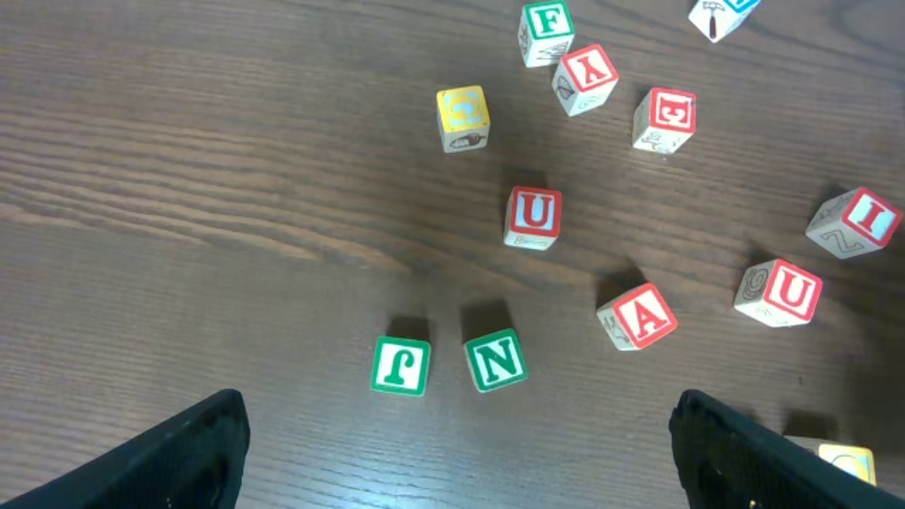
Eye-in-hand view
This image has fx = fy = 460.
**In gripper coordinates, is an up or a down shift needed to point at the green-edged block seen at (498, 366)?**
down

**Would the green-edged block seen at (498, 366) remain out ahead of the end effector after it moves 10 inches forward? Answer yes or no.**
no

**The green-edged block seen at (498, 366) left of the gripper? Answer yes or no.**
no

